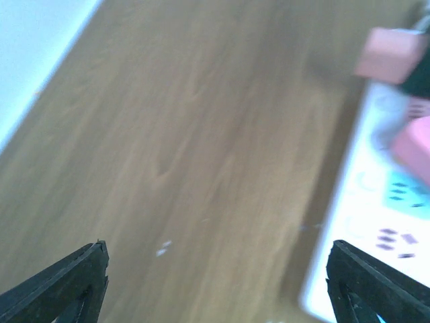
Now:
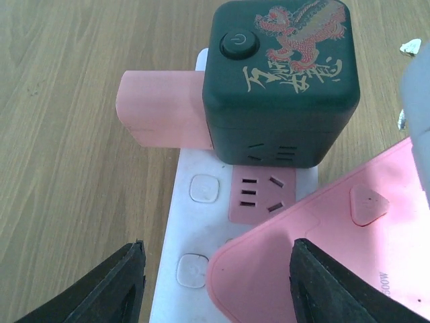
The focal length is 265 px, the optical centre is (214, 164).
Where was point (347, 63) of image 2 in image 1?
out of view
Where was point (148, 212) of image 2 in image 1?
[331, 120]
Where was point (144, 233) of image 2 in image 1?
[328, 130]
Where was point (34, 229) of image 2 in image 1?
[255, 116]
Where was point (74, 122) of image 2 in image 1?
[279, 61]
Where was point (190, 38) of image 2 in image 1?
[364, 23]
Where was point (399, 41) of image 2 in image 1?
out of view
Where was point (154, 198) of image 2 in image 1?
[335, 113]
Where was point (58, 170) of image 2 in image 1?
[269, 87]
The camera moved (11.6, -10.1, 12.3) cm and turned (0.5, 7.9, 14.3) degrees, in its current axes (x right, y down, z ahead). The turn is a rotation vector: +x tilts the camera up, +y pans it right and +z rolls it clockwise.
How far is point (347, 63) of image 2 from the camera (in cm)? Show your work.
Same point in image 1: out of view, so can't triangulate
Depth by eye ≈ 9.3 cm
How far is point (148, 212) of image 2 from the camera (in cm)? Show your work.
Same point in image 1: (331, 120)
Lens distortion: small
With the camera's turn undone = (331, 120) rotated by (-0.5, -7.9, -14.3) degrees = (277, 102)
Shift in x = 277 − 148 = 129 px
Pixels from centre = 277 − 214 = 63 px
Depth = (focal length × move right − pixels from centre × move ahead) / shift = (265 × 11.6 − 63 × 12.3) / 129 = (3074 − 774.9) / 129 = 2299.1 / 129 = 17.8 cm
